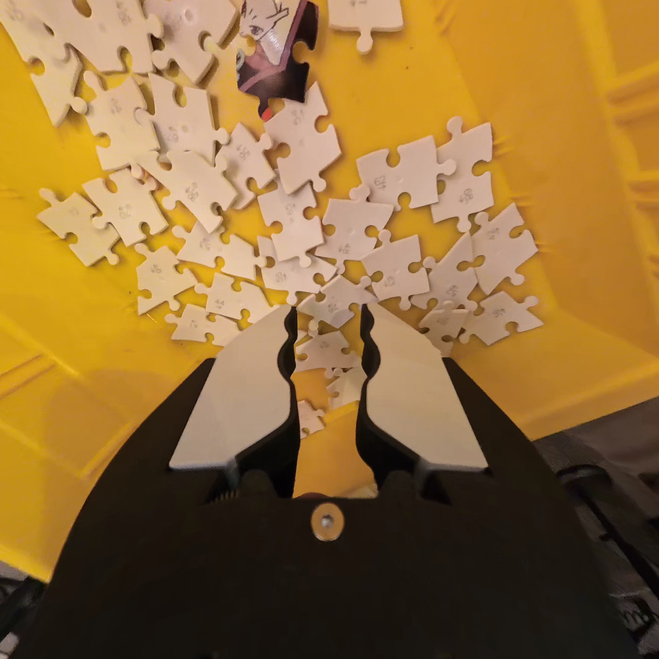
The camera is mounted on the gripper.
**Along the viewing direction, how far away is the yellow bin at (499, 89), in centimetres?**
Around 9.1cm.

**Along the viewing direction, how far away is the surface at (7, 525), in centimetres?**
Around 8.7cm.

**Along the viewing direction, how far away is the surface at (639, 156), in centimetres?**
Around 6.7cm.

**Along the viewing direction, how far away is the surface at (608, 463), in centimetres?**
Around 106.7cm.

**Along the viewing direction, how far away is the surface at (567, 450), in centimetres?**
Around 107.6cm.

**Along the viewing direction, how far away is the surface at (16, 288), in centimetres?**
Around 11.5cm.

